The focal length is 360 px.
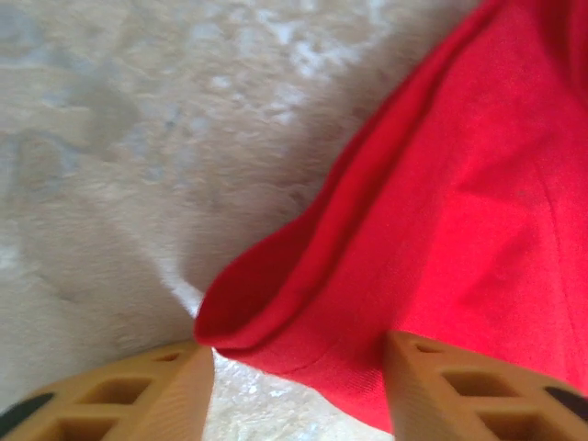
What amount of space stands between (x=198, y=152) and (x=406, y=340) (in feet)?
0.206

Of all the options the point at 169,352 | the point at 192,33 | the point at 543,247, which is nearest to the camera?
the point at 192,33

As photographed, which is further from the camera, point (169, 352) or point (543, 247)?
point (543, 247)

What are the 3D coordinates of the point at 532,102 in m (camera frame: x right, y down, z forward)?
(0.063, -0.030, 0.093)

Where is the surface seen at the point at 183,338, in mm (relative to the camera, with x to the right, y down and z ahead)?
(-26, 29, 87)

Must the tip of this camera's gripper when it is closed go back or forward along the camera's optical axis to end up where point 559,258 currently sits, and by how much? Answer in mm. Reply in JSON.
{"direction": "forward", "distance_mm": 21}

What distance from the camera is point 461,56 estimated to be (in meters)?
0.079

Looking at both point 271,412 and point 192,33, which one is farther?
point 271,412

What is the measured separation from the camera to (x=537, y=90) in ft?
0.300

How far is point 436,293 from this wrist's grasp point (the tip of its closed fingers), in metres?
0.044

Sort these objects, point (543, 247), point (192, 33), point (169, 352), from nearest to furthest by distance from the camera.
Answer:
point (192, 33), point (169, 352), point (543, 247)

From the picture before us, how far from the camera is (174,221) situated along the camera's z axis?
7.3 centimetres

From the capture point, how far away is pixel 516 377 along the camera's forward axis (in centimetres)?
6.7

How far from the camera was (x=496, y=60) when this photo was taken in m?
0.083

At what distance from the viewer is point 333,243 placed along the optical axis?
0.080 meters

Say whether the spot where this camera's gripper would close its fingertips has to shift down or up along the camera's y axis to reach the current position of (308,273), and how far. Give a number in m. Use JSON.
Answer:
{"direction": "up", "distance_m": 0.022}

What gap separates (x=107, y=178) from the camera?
0.213 feet

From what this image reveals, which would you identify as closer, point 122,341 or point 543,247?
point 122,341

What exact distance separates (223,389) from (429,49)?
102mm

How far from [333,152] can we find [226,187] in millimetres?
26

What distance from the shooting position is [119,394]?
0.073 meters

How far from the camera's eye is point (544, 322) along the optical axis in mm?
120

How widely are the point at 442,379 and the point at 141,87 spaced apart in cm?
7.6

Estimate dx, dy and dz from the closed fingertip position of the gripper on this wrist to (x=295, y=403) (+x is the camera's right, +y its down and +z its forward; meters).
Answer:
(0.001, 0.027, 0.024)

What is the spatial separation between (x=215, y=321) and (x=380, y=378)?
0.154 ft

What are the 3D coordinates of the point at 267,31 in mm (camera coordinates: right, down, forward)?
(-4, -34, 65)

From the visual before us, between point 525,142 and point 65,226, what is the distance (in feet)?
0.367
